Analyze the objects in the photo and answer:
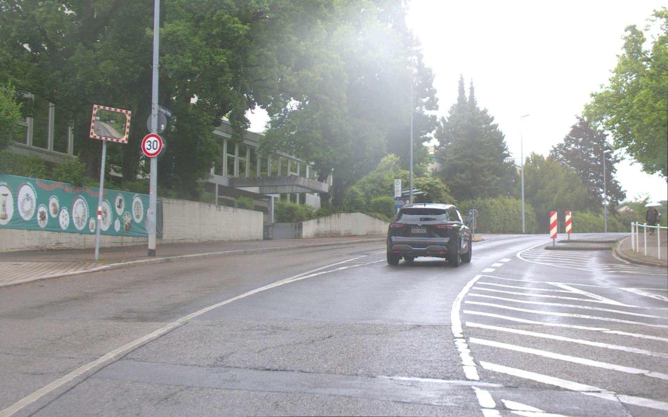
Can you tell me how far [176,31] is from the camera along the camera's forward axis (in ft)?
109

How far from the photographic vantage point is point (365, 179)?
6872 centimetres

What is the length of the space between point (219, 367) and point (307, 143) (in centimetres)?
5068

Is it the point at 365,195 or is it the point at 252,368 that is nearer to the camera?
the point at 252,368

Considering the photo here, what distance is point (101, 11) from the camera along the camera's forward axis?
3884cm

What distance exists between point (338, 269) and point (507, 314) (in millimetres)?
10964

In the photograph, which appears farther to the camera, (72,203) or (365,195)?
(365,195)

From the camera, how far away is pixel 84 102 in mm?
36834

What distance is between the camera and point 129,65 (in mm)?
35858

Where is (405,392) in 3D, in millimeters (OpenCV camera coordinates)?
(567, 1436, 9144)

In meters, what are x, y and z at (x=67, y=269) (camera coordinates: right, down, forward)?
(-5.32, 1.30, 24.00)

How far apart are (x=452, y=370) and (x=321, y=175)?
5471 centimetres

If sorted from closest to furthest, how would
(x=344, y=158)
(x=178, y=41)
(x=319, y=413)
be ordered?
1. (x=319, y=413)
2. (x=178, y=41)
3. (x=344, y=158)

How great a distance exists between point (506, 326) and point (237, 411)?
22.1ft

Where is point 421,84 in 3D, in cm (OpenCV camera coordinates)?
(464, -620, 6201)

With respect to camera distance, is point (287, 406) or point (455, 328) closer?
point (287, 406)

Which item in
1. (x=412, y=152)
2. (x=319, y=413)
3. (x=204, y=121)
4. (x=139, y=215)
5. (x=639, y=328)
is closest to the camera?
(x=319, y=413)

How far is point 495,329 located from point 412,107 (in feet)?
160

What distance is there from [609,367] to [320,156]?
180 feet

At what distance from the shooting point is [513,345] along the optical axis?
12.1m

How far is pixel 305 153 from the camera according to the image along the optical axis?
69681 mm

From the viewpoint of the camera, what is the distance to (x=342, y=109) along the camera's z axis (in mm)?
50964

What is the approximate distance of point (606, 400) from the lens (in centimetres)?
881
